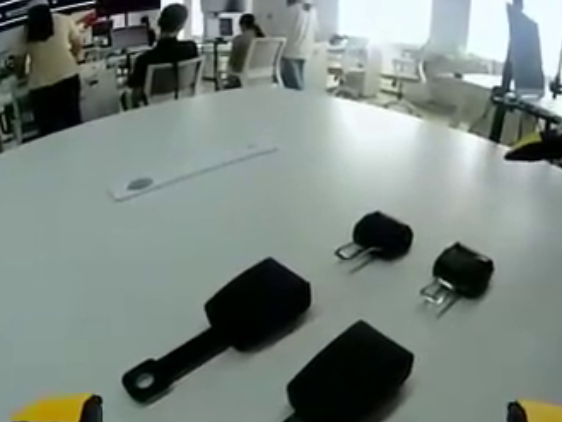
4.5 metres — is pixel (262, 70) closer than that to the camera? Yes
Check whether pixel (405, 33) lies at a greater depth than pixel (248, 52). Yes
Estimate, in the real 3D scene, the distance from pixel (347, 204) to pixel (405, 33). Close to 4.57 metres.
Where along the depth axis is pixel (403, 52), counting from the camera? About 4.05 metres from the camera.
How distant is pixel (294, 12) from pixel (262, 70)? approx 0.98 metres
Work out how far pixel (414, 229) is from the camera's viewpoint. Close to 0.40 metres.
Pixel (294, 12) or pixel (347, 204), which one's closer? Should be pixel (347, 204).
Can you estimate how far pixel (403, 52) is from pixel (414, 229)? approx 4.40 metres
